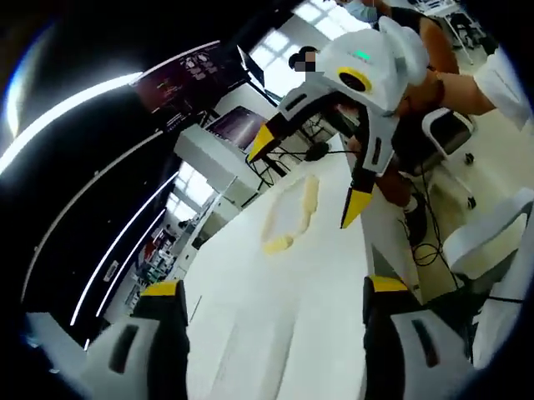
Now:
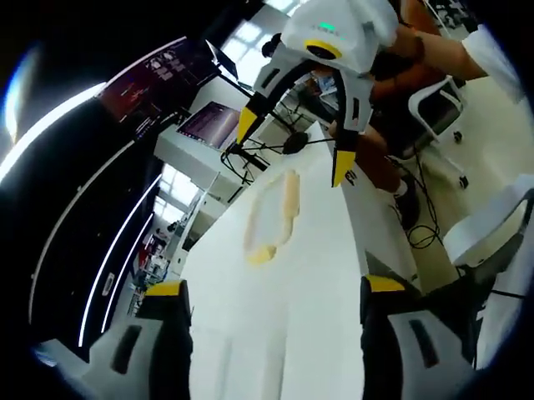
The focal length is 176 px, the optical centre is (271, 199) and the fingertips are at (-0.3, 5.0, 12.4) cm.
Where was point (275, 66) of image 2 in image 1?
[303, 91]
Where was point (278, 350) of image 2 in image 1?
[284, 334]
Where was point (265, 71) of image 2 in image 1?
[292, 94]
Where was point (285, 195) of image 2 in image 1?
[305, 194]
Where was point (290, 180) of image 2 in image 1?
[310, 183]
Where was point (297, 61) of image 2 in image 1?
[325, 90]
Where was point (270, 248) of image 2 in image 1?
[287, 238]
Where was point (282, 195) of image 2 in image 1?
[302, 194]
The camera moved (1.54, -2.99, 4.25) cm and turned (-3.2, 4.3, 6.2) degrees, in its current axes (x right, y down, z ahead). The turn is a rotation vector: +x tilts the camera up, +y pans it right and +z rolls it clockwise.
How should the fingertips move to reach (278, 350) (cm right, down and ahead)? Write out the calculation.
Same point in image 1: (284, 334)
Lens distortion: too large to triangulate
Depth: about 15.5 cm
Right of the camera: about 0.8 cm
Down from the camera: about 18.4 cm
Offset = (right, down, depth) - fingertips = (0.8, 18.4, 15.5) - (-0.3, 5.0, 12.4) = (1.1, 13.4, 3.1) cm
If I closed now, would that point be between the fingertips? no
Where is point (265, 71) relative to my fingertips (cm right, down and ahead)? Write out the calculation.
Same point in image 1: (292, 94)
Lens distortion: too large to triangulate
Depth: about 14.6 cm
Right of the camera: about -0.6 cm
Down from the camera: about -13.2 cm
Offset = (right, down, depth) - fingertips = (-0.6, -13.2, 14.6) - (-0.3, 5.0, 12.4) = (-0.3, -18.2, 2.2) cm
If I closed now, would that point be between the fingertips? no
